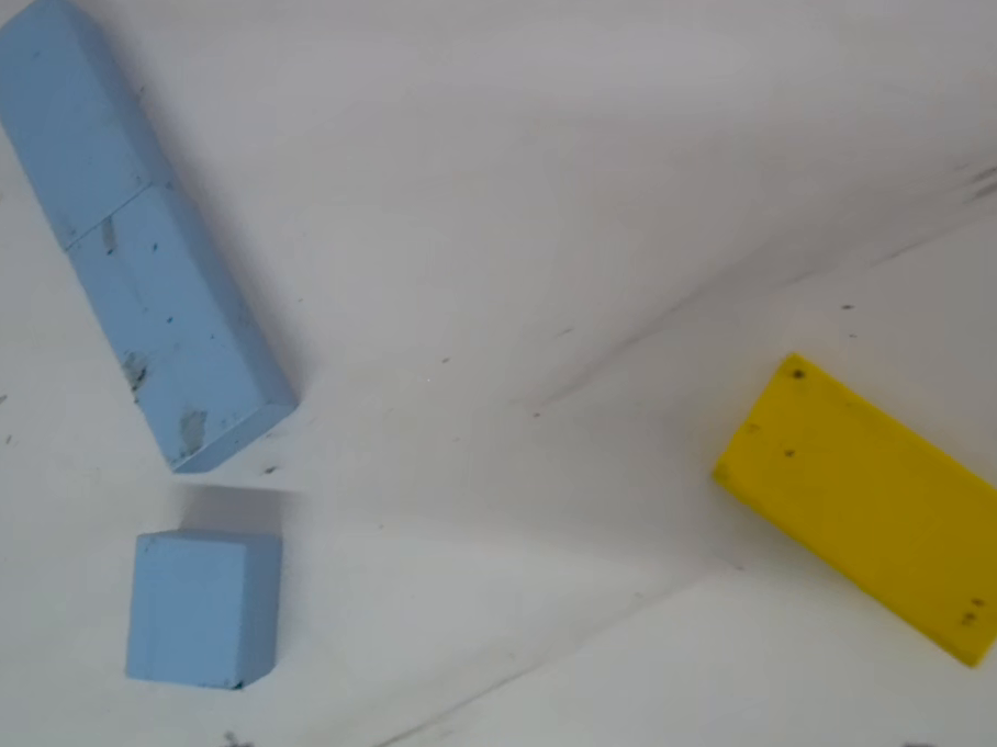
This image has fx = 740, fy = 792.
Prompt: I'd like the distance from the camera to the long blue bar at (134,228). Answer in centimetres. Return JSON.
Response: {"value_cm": 17.8}

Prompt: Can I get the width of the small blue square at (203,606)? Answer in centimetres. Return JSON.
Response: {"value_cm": 3.2}

